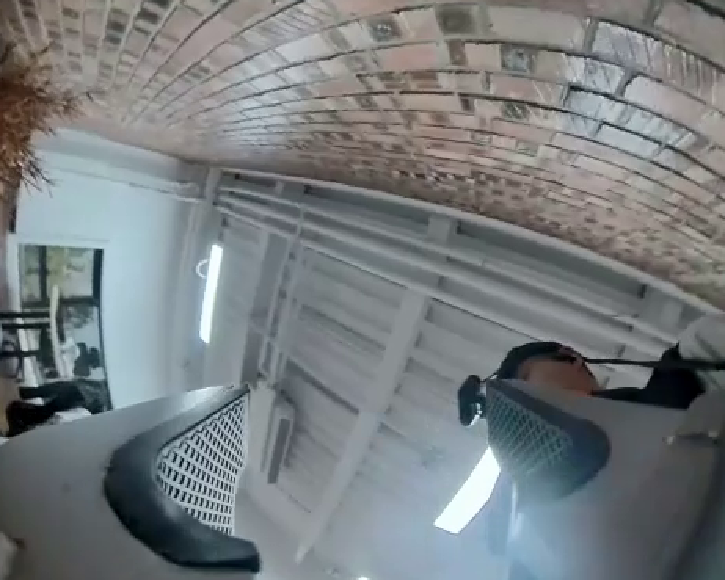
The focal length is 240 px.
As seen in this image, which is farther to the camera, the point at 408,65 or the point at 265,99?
the point at 265,99

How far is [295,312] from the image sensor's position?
2.591 m

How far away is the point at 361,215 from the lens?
2.127 meters

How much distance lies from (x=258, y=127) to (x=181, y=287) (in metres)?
3.152

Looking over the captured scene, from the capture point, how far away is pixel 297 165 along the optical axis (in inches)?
53.99

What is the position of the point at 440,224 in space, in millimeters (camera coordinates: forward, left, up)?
(1583, -550, 455)

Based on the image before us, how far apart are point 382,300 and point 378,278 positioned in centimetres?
20.5

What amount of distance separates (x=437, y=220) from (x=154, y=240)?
3.762 m

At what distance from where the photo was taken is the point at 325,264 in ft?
8.052

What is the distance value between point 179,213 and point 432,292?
366.9 centimetres

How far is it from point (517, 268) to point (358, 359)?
164.3 cm

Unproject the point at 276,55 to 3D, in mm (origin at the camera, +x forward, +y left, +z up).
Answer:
(322, 173, 456)

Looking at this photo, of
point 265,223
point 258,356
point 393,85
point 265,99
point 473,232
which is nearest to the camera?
point 393,85

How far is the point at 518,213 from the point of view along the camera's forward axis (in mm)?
895

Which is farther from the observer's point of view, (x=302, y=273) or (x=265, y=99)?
(x=302, y=273)

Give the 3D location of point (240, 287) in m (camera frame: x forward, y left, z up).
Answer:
(3.075, 1.673, 0.010)

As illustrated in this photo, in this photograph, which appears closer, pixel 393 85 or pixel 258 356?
pixel 393 85

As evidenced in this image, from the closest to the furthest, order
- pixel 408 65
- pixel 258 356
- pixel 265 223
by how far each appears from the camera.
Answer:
pixel 408 65
pixel 265 223
pixel 258 356

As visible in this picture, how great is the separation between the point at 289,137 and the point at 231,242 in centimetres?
290.2

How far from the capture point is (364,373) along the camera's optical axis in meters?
2.291

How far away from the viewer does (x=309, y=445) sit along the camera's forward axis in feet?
8.876

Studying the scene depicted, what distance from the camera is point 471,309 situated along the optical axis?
4.680 feet

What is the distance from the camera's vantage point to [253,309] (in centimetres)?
260.7
